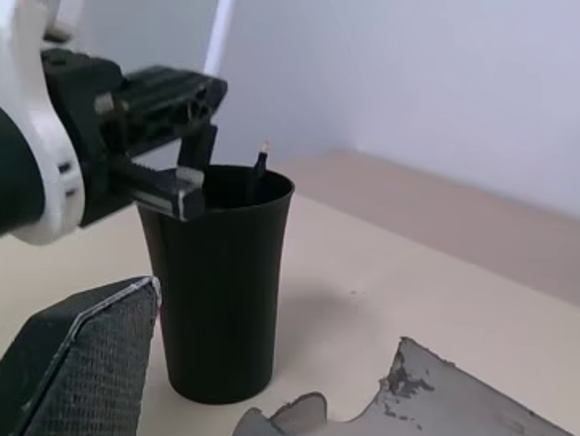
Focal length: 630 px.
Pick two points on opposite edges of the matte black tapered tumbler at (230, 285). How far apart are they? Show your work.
Actual span ≈ 6.7 cm
Edges: (156, 277), (277, 291)
Span in pixels = √((277 - 156)² + (291 - 277)²) = 122 px
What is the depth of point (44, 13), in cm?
19.9
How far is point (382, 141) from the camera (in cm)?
80.4
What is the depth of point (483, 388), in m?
0.361
